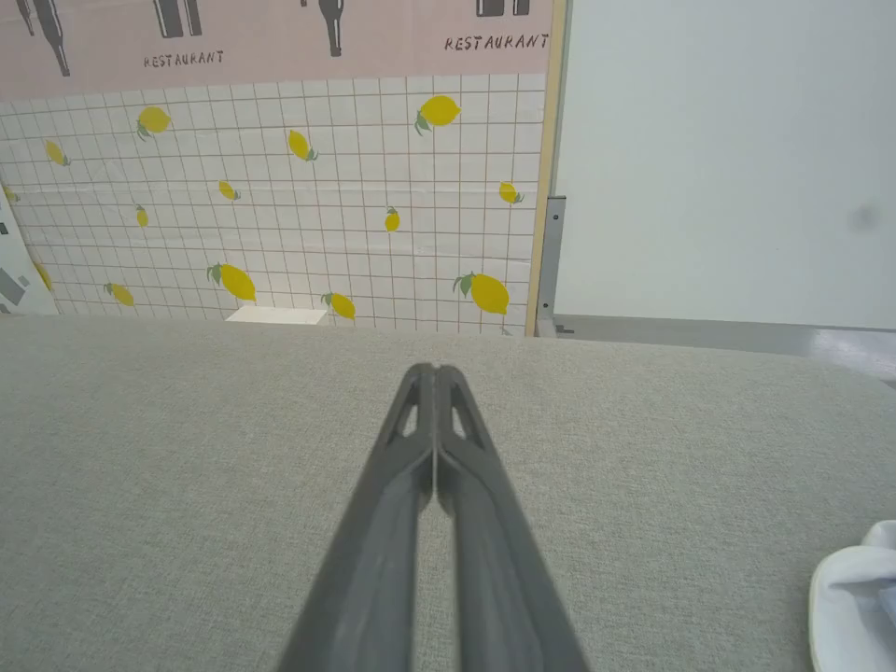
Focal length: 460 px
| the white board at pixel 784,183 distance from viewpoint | 95.0 cm |
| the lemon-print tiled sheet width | 47.5 cm |
